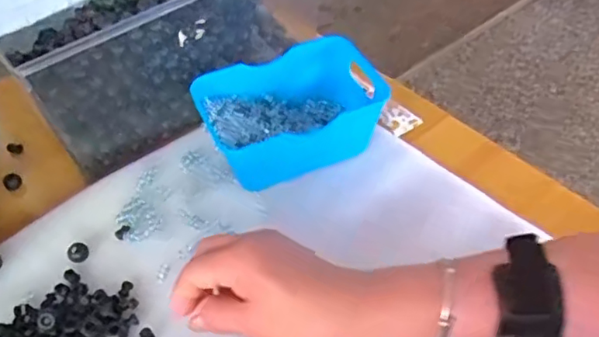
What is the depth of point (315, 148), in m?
0.48
